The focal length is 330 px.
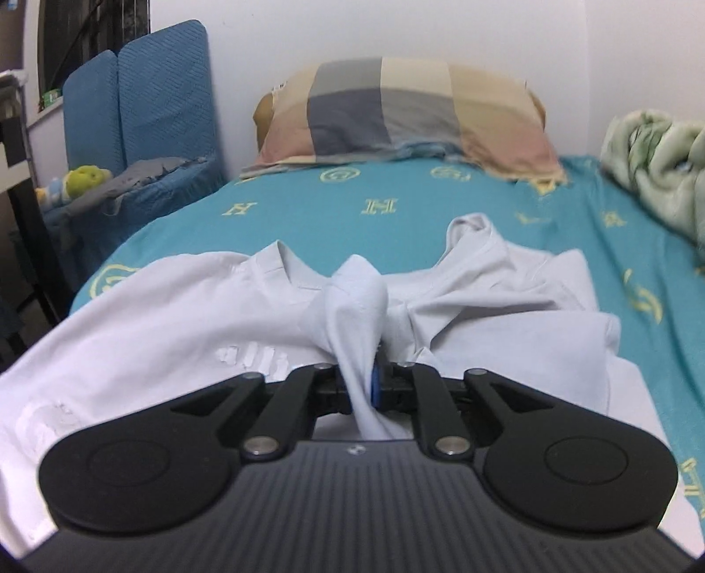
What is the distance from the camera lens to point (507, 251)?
0.256 m

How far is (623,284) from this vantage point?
265 mm

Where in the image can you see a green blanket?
[661, 167]

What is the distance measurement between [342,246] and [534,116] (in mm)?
676

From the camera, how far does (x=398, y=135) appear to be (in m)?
0.657

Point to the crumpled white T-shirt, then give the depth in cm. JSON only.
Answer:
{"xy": [485, 309], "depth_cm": 15.6}

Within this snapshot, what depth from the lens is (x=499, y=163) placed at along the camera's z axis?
0.622m

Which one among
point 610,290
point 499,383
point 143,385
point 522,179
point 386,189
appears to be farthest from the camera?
point 522,179

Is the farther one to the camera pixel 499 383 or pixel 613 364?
pixel 613 364

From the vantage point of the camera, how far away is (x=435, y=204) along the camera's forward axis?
16.78 inches

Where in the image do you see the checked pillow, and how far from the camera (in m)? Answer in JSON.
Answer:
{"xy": [410, 109], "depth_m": 0.670}

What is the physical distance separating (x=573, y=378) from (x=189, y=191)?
2.719ft

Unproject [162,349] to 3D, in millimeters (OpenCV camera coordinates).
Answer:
(-123, 48, 176)

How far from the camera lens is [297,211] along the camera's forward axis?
0.440 m

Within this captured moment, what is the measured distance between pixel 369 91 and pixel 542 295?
0.691 metres

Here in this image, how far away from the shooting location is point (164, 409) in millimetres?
64

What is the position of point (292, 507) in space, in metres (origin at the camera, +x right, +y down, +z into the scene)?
(-0.011, 0.038, 0.042)

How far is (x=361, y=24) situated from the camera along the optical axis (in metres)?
0.776

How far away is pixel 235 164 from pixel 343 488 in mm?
1159

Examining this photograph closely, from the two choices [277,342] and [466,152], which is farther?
[466,152]
